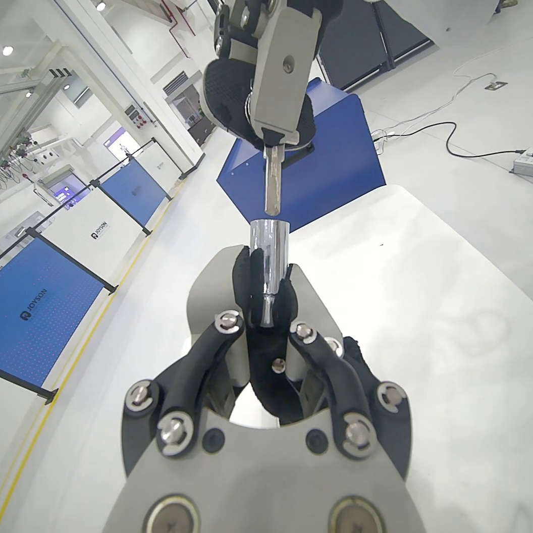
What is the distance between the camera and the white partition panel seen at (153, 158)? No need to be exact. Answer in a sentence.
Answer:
The camera is 538 cm from the white partition panel seen at (153, 158).
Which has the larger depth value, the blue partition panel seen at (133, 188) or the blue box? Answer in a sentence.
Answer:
The more distant is the blue partition panel.
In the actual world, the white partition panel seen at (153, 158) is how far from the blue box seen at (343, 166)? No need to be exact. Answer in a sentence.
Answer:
They're about 597 cm apart.
